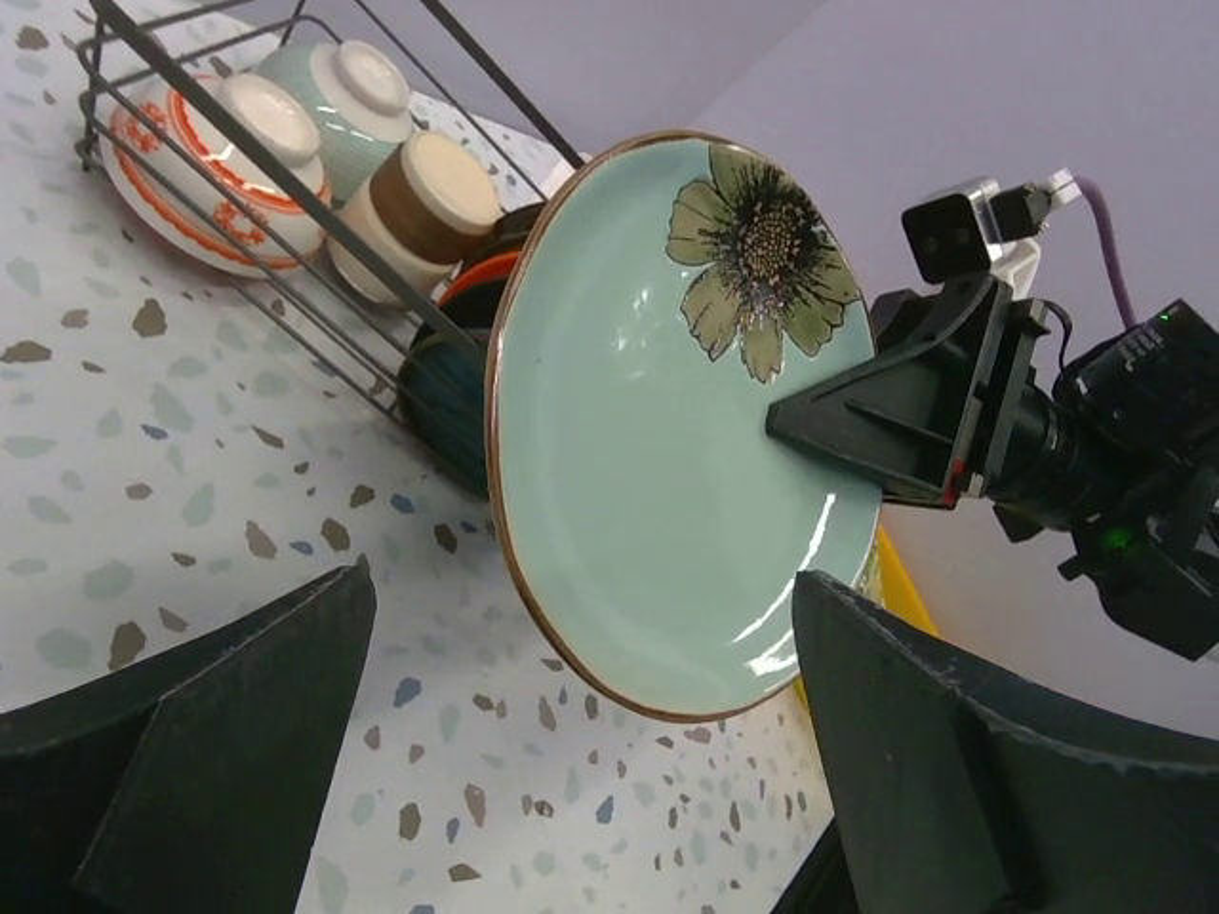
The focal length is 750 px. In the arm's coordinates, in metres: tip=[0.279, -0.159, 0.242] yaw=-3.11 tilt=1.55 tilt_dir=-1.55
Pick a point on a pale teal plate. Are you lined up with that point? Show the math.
Pale teal plate: pixel (682, 294)
Spot straight below the gripper: (152, 819)
Gap right in the image ~ 0.041 m
Gap up in the image ~ 0.133 m
Image right, in the arm's axes = (cos(yaw), sin(yaw)) = (cos(-3.11), sin(-3.11)) = (-1.000, -0.032)
Image up, in the arm's axes = (-sin(yaw), cos(yaw)) = (0.032, -1.000)
Move = gap right * image right + gap up * image up = 0.041 * (-1.000, -0.032) + 0.133 * (0.032, -1.000) = (-0.037, -0.134) m
New position = tip + move = (0.279, -0.159) + (-0.037, -0.134) = (0.242, -0.293) m
Length of the move = sqrt((-0.037)**2 + (-0.134)**2) = 0.139 m
Lined up (within 0.02 m)? 0.139 >= 0.02, so no
